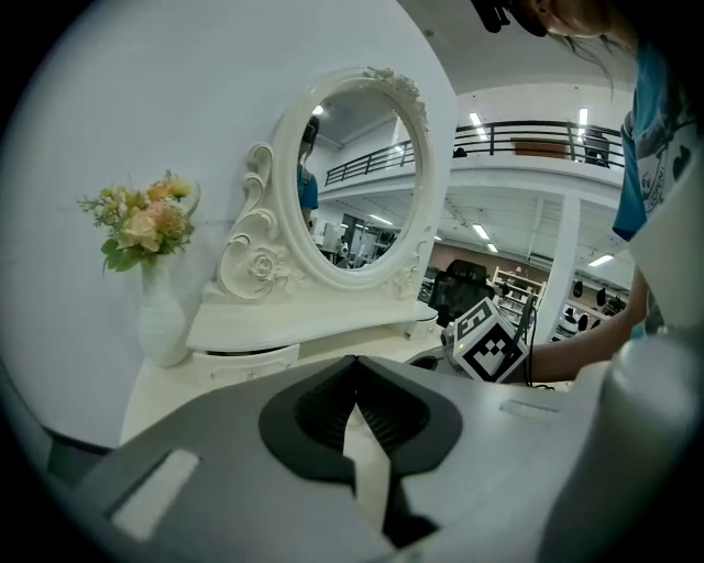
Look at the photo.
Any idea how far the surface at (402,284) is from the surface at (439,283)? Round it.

about 0.96 m

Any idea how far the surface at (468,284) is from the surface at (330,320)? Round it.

about 1.30 m

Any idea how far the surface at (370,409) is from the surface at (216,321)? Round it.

about 0.30 m

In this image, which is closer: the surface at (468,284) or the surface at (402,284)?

the surface at (402,284)

